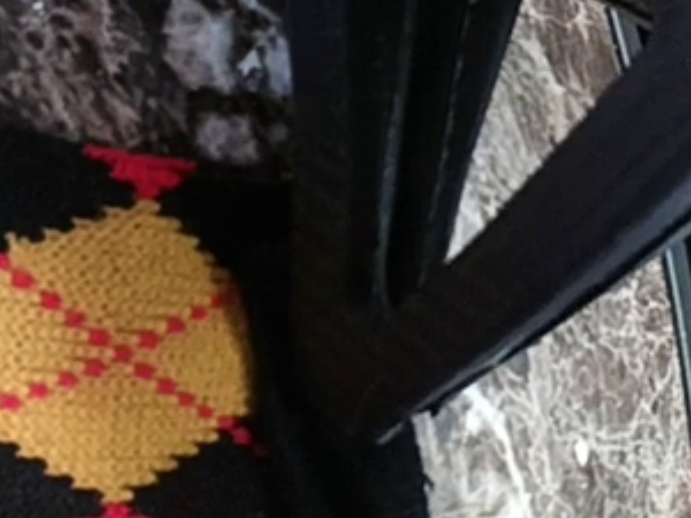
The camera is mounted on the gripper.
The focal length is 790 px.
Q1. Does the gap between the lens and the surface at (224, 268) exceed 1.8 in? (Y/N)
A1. Y

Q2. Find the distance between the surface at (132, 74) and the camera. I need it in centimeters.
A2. Somewhere near 9.2 cm.

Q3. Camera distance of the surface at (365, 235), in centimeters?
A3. 9.2 cm, roughly.

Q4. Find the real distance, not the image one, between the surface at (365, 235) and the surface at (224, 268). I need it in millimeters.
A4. The distance is about 17 mm.

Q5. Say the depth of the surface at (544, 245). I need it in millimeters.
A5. Around 73 mm.

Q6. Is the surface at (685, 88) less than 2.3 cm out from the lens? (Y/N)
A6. N

